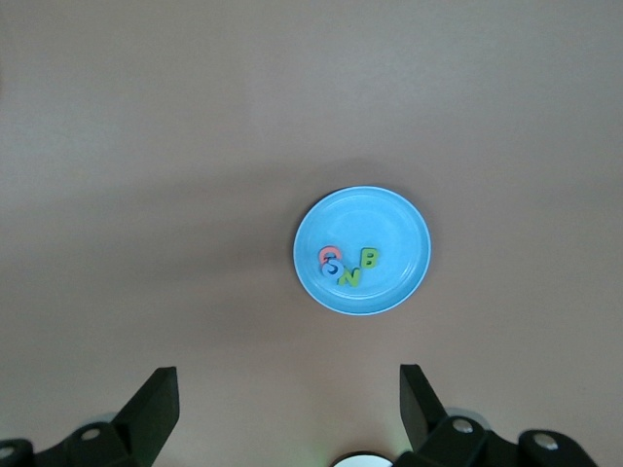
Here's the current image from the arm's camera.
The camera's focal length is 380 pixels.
Query: If I'm looking through this camera, how far away is pixel x=283, y=269? (Unit: centimeters)
Result: 57.8 cm.
Query: Where along the depth axis is pixel x=431, y=70, counting from the camera? (Unit: centimeters)
Result: 49.4 cm.
Query: Estimate how far from the lens pixel x=252, y=40 is. (Unit: centimeters)
Result: 48.6 cm.
Query: Roughly how far is pixel x=409, y=262 from pixel x=283, y=269 in the actual scene? (Unit: centimeters)
Result: 19.0 cm.
Query: what depth is pixel x=557, y=66 at
(Unit: centimeters)
Result: 49.1 cm.
Query: I need to know: is pixel x=447, y=119 over 30 cm from the camera? Write 1 for yes and 0 for no.
Result: 1
Query: Find the distance between pixel x=557, y=66 and pixel x=431, y=70. (Unit: centimeters)
Result: 16.5 cm.
